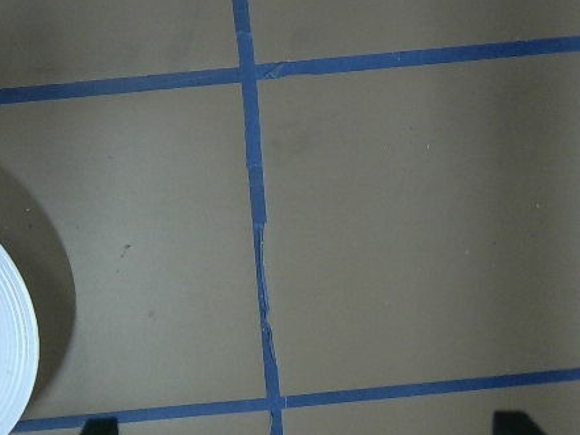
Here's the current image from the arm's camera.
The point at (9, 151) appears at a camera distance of 40.0 centimeters.
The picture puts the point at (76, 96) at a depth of 39.6 centimeters.
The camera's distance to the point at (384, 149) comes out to 42.1 centimeters.
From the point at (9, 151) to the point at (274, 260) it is 19.5 centimeters.
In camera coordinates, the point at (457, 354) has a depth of 46.0 centimeters.
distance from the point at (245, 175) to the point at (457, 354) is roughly 20.5 centimeters
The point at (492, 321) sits 45.7 centimeters from the camera.
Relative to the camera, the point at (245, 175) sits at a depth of 41.8 centimeters.
